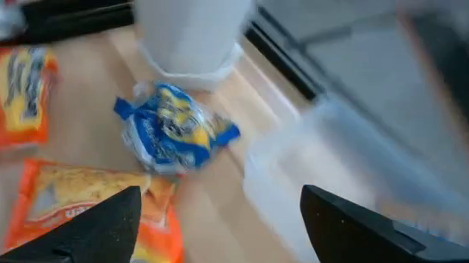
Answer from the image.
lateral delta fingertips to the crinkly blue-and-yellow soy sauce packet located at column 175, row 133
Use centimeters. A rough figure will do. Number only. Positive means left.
3
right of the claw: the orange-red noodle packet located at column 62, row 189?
No
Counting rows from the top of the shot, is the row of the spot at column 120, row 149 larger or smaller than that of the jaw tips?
Smaller
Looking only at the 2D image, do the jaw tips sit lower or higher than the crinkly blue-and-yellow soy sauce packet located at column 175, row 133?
Lower
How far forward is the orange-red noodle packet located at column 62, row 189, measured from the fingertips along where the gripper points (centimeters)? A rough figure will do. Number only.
11
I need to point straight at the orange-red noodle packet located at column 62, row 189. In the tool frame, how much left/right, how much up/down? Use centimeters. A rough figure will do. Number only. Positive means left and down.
(12, 5)
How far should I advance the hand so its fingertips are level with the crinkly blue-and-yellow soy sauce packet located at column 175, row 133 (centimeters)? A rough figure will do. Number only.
14
